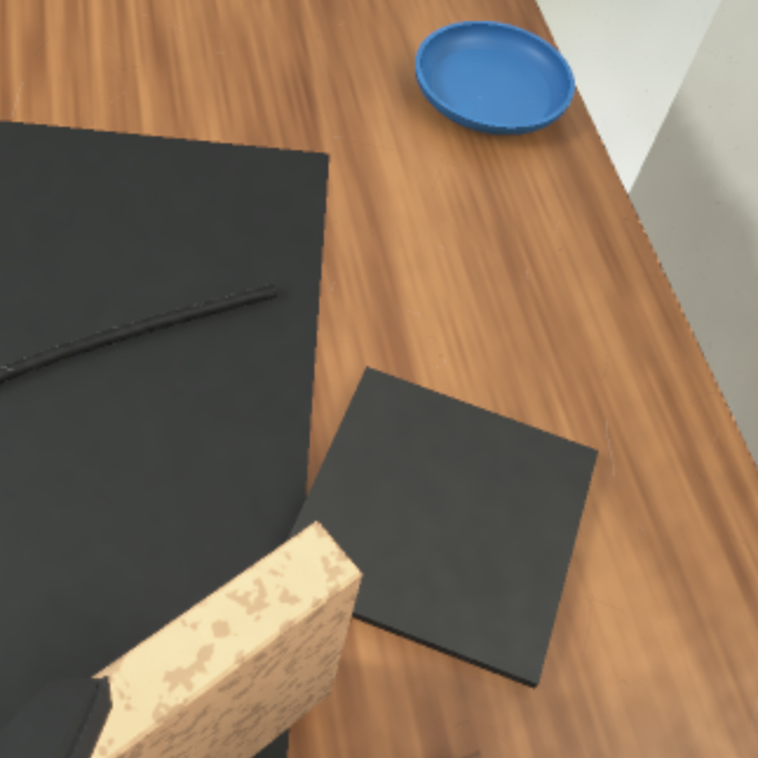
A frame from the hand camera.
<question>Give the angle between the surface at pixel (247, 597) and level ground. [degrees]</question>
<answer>0</answer>
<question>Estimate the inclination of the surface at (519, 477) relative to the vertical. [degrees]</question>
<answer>90</answer>
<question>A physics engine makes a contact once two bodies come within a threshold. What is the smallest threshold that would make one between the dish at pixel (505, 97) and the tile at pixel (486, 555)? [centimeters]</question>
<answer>13</answer>
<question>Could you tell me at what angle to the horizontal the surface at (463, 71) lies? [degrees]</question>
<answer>0</answer>
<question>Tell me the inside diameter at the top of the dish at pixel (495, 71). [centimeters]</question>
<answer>6</answer>
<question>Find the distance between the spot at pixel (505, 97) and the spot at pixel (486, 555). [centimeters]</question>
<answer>21</answer>
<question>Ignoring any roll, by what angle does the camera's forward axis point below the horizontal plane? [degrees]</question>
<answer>56</answer>
